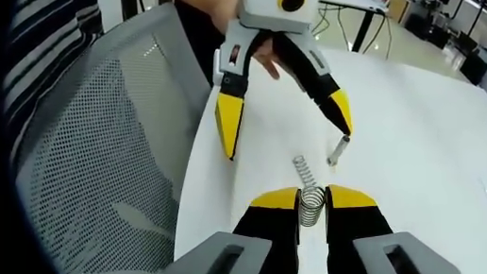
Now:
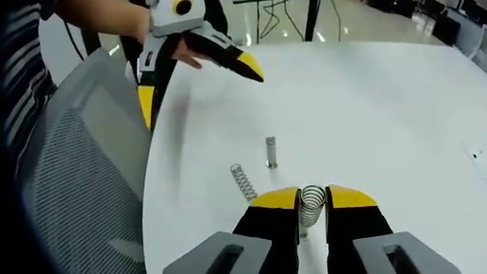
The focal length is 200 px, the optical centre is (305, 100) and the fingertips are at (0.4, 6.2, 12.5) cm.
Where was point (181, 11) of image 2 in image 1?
[287, 7]
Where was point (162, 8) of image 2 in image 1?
out of view
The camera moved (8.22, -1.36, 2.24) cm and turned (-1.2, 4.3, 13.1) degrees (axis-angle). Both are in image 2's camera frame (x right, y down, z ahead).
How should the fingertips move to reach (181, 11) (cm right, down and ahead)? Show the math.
In image 1: (287, 7)
Lens distortion: too large to triangulate
Estimated depth ≈ 19.3 cm
Right of the camera ≈ -15.2 cm
Down from the camera ≈ -10.8 cm
Offset = (right, down, depth) - fingertips = (-15.2, -10.8, 19.3) - (0.4, 6.2, 12.5) = (-15.6, -17.0, 6.8) cm
Would the fingertips close on that exact spot? no
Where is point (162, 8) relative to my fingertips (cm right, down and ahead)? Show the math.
In image 1: out of view, so can't triangulate
Estimated depth ≈ 17.4 cm
Right of the camera ≈ -17.0 cm
Down from the camera ≈ -10.9 cm
Offset = (right, down, depth) - fingertips = (-17.0, -10.9, 17.4) - (0.4, 6.2, 12.5) = (-17.4, -17.1, 4.9) cm
Would the fingertips close on that exact spot? no
